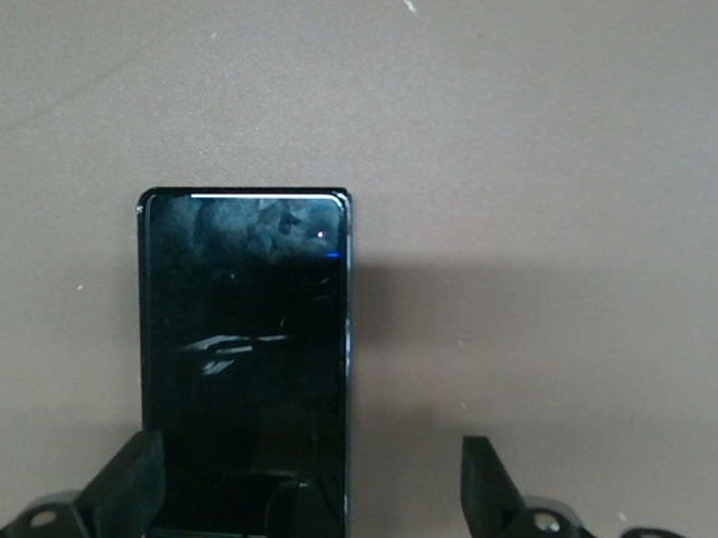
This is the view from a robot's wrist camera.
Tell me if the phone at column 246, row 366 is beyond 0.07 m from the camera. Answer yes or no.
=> Yes
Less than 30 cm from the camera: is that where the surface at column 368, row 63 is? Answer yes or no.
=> Yes
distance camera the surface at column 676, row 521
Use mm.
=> 191 mm or so.
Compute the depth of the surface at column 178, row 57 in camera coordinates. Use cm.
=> 17.2 cm from the camera.
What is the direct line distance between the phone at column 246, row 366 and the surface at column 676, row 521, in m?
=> That's roughly 0.169 m.
